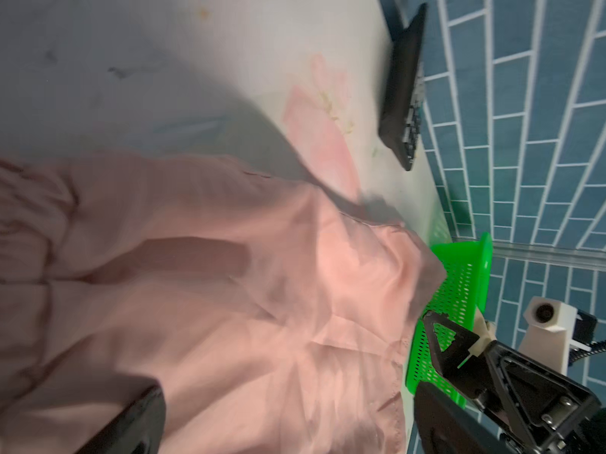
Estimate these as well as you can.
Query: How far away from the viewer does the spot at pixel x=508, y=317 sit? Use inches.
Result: Around 27.6 in.
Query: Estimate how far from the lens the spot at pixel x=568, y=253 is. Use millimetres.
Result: Around 676 mm.
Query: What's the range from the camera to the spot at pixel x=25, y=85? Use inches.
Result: Around 3.7 in.
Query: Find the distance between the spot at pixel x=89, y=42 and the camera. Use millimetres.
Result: Around 107 mm.
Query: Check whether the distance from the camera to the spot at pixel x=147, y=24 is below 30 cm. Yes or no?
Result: Yes.
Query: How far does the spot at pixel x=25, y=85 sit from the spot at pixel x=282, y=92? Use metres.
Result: Around 0.141 m.
